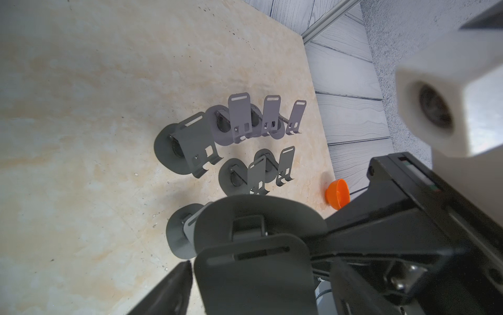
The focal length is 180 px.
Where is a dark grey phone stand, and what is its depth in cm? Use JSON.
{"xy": [184, 141], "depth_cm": 25.1}
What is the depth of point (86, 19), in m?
0.248
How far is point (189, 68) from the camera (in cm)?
34.8
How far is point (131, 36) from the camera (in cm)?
28.5
